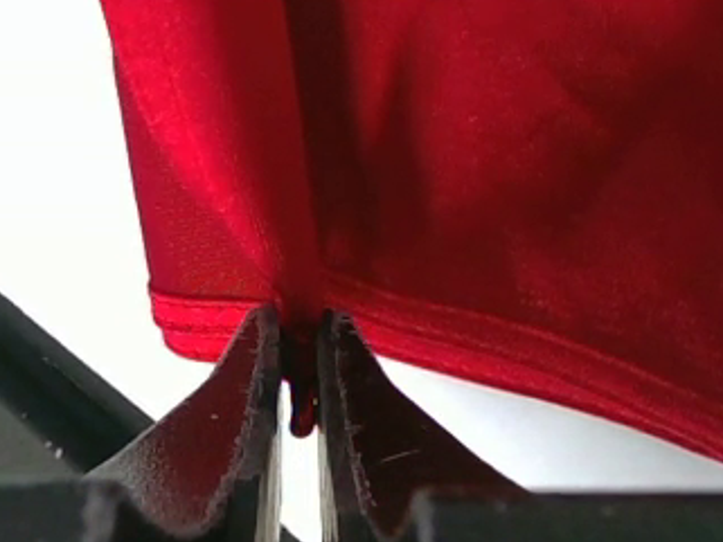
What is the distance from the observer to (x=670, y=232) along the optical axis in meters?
0.136

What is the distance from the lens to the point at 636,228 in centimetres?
13.8

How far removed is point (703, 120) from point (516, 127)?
2.8 cm

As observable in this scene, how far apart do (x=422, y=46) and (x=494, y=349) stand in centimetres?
5.4

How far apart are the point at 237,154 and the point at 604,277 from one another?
0.218 ft

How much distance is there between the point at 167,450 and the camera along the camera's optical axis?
3.38 inches

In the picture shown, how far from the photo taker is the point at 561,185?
0.465 feet

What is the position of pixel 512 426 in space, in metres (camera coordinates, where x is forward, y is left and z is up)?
(0.160, -0.027, -0.028)

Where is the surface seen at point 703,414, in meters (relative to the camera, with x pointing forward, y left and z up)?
(0.140, -0.053, -0.022)

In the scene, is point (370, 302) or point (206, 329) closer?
point (370, 302)

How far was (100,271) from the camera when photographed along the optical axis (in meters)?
0.218

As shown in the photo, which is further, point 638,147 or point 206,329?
point 206,329

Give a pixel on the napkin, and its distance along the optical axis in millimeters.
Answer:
(593,16), 128 millimeters

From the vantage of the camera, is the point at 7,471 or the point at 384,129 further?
the point at 7,471

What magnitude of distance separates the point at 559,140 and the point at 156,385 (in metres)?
0.127

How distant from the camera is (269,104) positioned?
0.510 feet

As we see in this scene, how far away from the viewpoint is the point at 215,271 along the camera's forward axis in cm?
18.9

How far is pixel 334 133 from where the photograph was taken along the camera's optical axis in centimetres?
16.1
